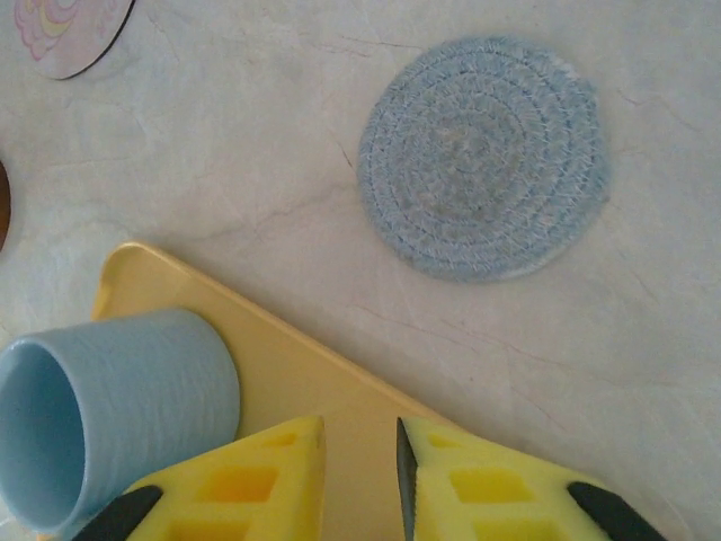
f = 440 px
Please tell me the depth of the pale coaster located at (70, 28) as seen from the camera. About 33.9cm.
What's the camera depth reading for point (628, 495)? About 16.6cm.
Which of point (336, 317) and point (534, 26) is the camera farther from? Point (336, 317).
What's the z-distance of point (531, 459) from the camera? About 7.0cm.
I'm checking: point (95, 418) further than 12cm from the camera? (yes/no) Yes.
